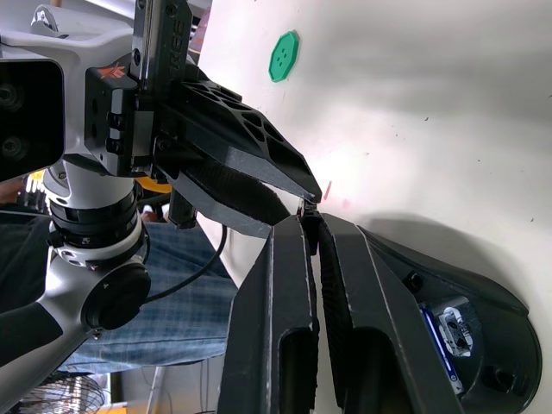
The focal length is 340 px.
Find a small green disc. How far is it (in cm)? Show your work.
Pixel: (285, 53)
Opposite edges: (272, 79), (295, 33)
Apparent size = sqrt((295 - 272)^2 + (79 - 33)^2) = 51 px
Real size ≈ 4.6 cm
Distance from the camera = focal length * real size / apparent size = 340 * 4.6 / 51 = 30.7 cm
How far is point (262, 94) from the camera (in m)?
0.342
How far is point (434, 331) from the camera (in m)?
0.136
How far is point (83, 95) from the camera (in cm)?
13.8
